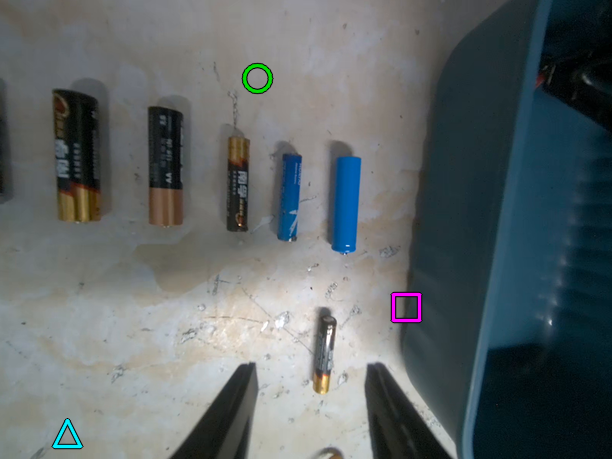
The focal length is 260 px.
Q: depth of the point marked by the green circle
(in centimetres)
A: I'd estimate 12.9cm.
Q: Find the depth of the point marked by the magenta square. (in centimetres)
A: The camera is 16.9cm from the point marked by the magenta square.
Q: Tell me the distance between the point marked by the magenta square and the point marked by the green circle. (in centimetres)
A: I'd say 15.6cm.
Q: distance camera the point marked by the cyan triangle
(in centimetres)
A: I'd say 13.5cm.
